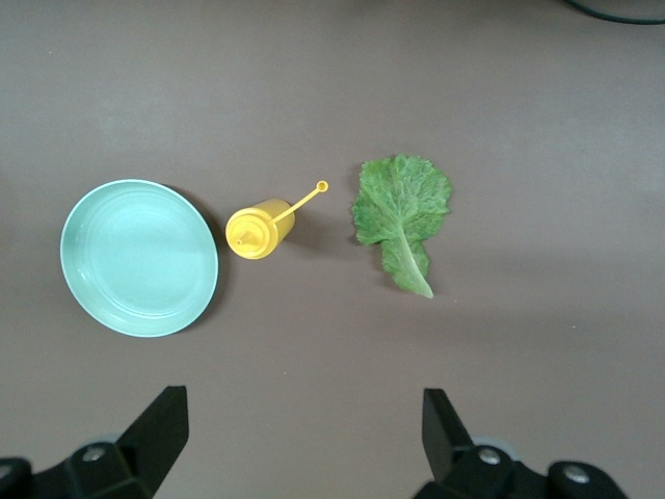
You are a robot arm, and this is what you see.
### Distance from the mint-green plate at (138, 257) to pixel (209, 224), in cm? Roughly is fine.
10 cm.

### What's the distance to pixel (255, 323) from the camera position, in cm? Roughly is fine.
52 cm.

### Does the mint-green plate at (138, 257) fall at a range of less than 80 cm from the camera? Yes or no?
Yes.

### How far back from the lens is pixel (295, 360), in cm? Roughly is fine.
53 cm.

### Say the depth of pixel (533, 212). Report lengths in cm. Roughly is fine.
48 cm.

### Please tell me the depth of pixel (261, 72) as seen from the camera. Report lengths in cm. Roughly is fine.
47 cm.

